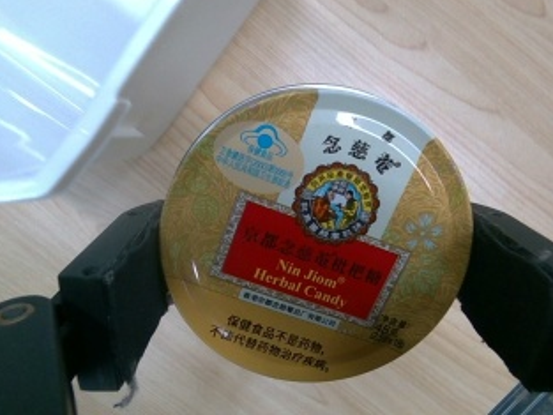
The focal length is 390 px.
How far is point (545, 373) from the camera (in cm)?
6.7
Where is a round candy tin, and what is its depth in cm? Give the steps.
Location: (317, 225)
Edge pixels: (175, 180), (457, 289)
Size in the image = sqrt((457 - 175)**2 + (289 - 180)**2) = 302 px
Actual size ~ 6.0 cm
Depth = focal length * actual size / size in the image = 390 * 6.0 / 302 = 7.7 cm
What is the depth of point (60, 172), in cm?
12.3
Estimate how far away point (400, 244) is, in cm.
7.4
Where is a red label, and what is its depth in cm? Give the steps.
Location: (334, 276)
Edge pixels: (233, 236), (383, 290)
Size in the image = sqrt((383 - 233)**2 + (290 - 236)**2) = 159 px
Actual size ~ 3.1 cm
Depth = focal length * actual size / size in the image = 390 * 3.1 / 159 = 7.6 cm
